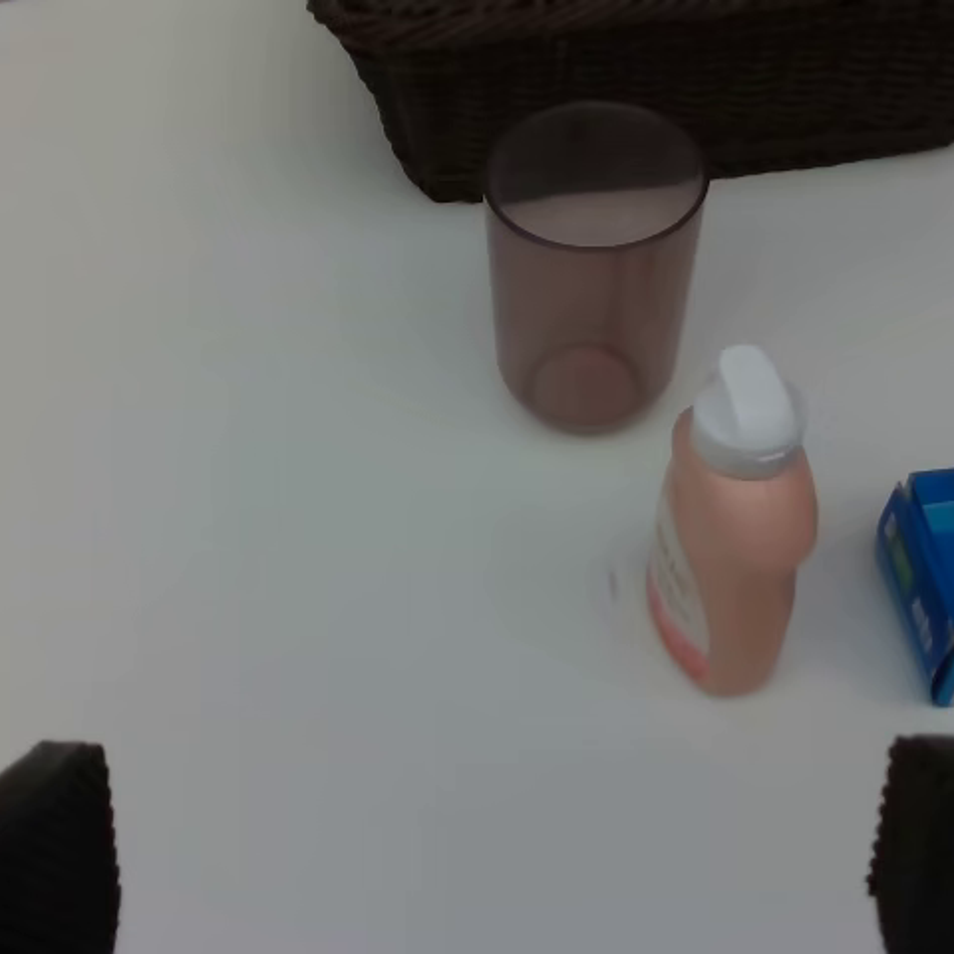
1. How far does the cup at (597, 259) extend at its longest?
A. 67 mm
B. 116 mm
B
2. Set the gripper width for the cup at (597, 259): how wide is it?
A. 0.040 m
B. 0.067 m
B
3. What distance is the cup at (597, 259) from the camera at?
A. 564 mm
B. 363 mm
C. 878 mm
B
